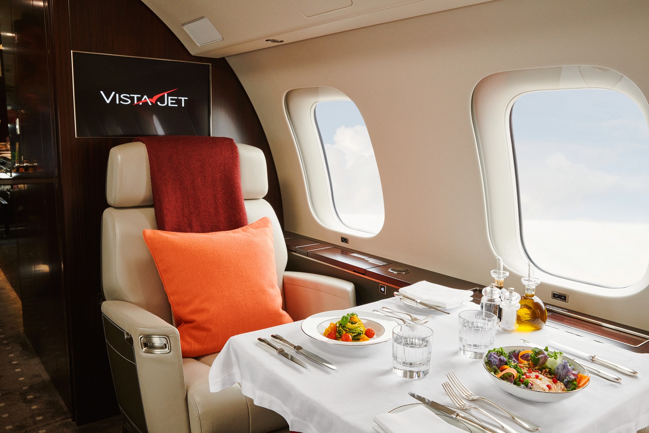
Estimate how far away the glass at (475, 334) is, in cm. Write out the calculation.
Endpoints: (477, 309), (477, 359)
Physical size: about 11.4 cm
Apparent size = 359 - 309 = 50 px
Focal length: about 560 px
Depth = focal length * physical size / apparent size = 560 * 11.4 / 50 = 127.7 cm
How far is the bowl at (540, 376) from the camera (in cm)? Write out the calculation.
Endpoints: (482, 360), (589, 380)
Physical size: about 22.1 cm
Apparent size = sqrt((589 - 482)^2 + (380 - 360)^2) = 109 px
Depth = focal length * physical size / apparent size = 560 * 22.1 / 109 = 113.5 cm
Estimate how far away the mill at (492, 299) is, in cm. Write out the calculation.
Endpoints: (493, 283), (489, 312)
Physical size: about 7.6 cm
Apparent size = sqrt((493 - 489)^2 + (312 - 283)^2) = 29 px
Depth = focal length * physical size / apparent size = 560 * 7.6 / 29 = 146.8 cm
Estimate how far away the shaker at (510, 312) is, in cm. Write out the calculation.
Endpoints: (512, 287), (506, 332)
Physical size: about 11.6 cm
Apparent size = sqrt((512 - 506)^2 + (332 - 287)^2) = 45 px
Depth = focal length * physical size / apparent size = 560 * 11.6 / 45 = 144.4 cm
